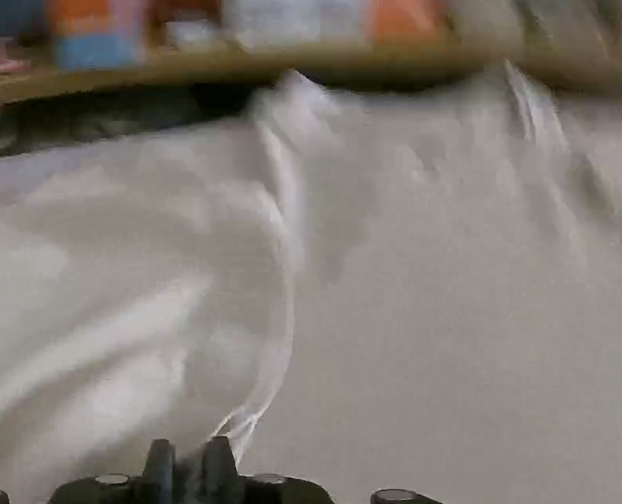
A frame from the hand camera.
Tell me the distance from the viewpoint to the spot at 21,320. [cm] Answer in a sentence.
From the viewpoint of this photo, the spot at 21,320 is 19.0 centimetres away.
Camera distance of the spot at 616,220 (cm)? Answer in a sentence.
The spot at 616,220 has a depth from the camera of 30.5 centimetres.
From where the camera stands, is the spot at 504,173 or the spot at 422,237 closer? Answer in a sentence.
Looking at the spot at 504,173 and the spot at 422,237, the camera sits closer to the spot at 422,237.
Which is closer to the camera if you compare the spot at 369,213 and the spot at 433,61? Answer in a sentence.
When the spot at 369,213 and the spot at 433,61 are compared by distance to the camera, the closer is the spot at 369,213.
If I drew a straight line from the spot at 504,173 to the spot at 535,202, how long would it be (cm)? Answer in a sentence.
The direct distance between the spot at 504,173 and the spot at 535,202 works out to 2.6 centimetres.
Looking at this photo, what's the depth of the spot at 535,202 (cm)? Answer in a sentence.
The estimated depth of the spot at 535,202 from the camera is 31.8 centimetres.
How far from the spot at 422,237 is the spot at 616,220 (cm)? Answer in a sentence.
A straight line from the spot at 616,220 to the spot at 422,237 would be 12.4 centimetres long.
